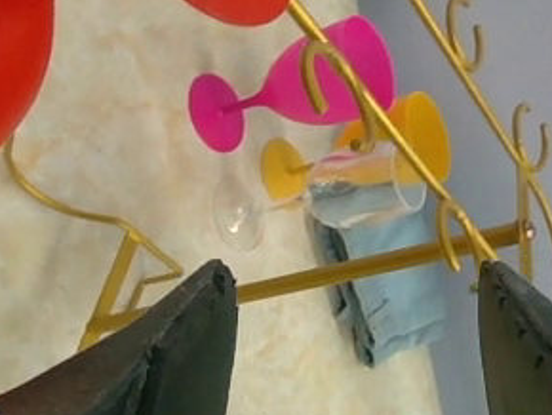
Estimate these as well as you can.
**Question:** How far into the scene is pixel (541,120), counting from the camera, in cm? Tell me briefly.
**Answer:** The range from the camera to pixel (541,120) is 88.2 centimeters.

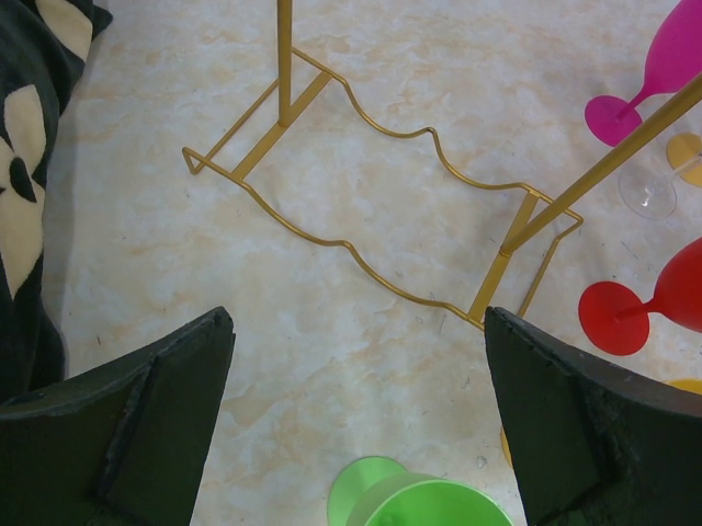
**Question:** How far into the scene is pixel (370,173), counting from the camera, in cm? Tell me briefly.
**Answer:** The range from the camera to pixel (370,173) is 43.7 centimeters.

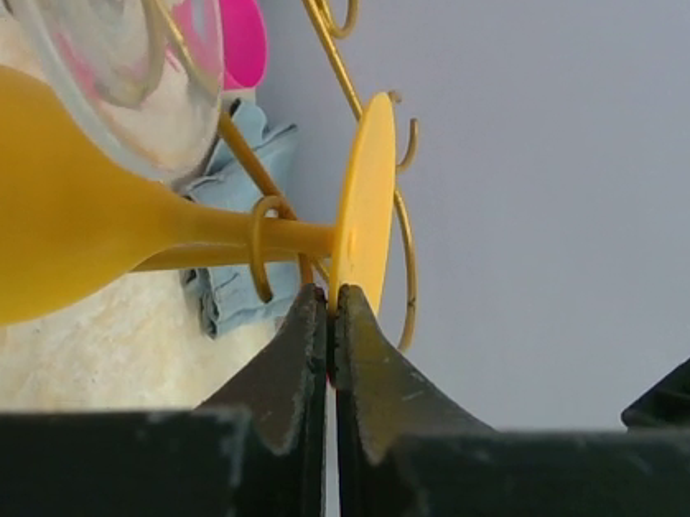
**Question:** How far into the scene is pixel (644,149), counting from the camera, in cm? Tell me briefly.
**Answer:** The range from the camera to pixel (644,149) is 73.1 centimeters.

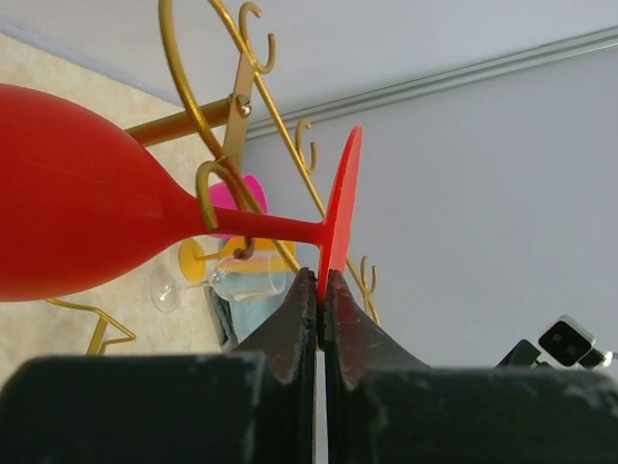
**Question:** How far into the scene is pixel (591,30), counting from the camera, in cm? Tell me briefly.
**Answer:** The range from the camera to pixel (591,30) is 77.4 centimeters.

